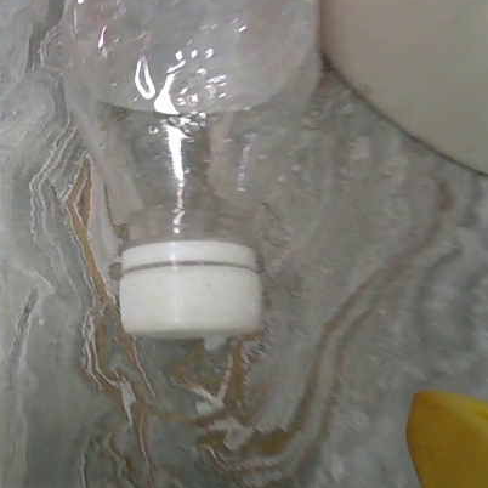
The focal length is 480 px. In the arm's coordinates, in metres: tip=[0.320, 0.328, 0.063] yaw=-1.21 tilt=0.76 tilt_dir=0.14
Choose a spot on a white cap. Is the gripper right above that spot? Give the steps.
White cap: pixel (186, 289)
Where the gripper would land: (161, 408)
Offset right in the image ≈ -0.001 m
Offset up in the image ≈ 0.026 m
Image right, in the arm's axes = (cos(yaw), sin(yaw)) = (cos(-1.21), sin(-1.21)) = (0.353, -0.936)
Image up, in the arm's axes = (-sin(yaw), cos(yaw)) = (0.936, 0.353)
Move = offset right · image right + offset up · image up = -0.001 · (0.353, -0.936) + 0.026 · (0.936, 0.353) = (0.024, 0.010) m
Target = tip + move = (0.320, 0.328) + (0.024, 0.010) = (0.344, 0.338) m
Distance to move = √(0.024² + 0.010²) = 0.026 m
Lined up (within 0.02 m)? 0.026 ≥ 0.02, so no
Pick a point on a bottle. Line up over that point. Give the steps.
Bottle: pixel (191, 44)
Where the gripper would land: (161, 408)
Offset right in the image ≈ -0.002 m
Offset up in the image ≈ 0.078 m
Image right, in the arm's axes = (cos(yaw), sin(yaw)) = (cos(-1.21), sin(-1.21)) = (0.353, -0.936)
Image up, in the arm's axes = (-sin(yaw), cos(yaw)) = (0.936, 0.353)
Move = offset right · image right + offset up · image up = -0.002 · (0.353, -0.936) + 0.078 · (0.936, 0.353) = (0.072, 0.029) m
Target = tip + move = (0.320, 0.328) + (0.072, 0.029) = (0.392, 0.357) m
Distance to move = √(0.072² + 0.029²) = 0.078 m
Lined up before the move (within 0.02 m)? 0.078 ≥ 0.02, so no
